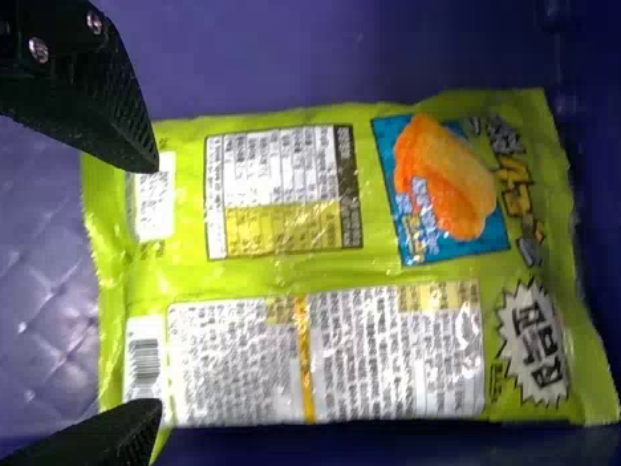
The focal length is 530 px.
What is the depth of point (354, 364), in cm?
21.5
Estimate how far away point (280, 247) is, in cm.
22.0
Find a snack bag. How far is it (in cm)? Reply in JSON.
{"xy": [368, 267], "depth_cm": 21.8}
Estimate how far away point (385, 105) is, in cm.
23.5
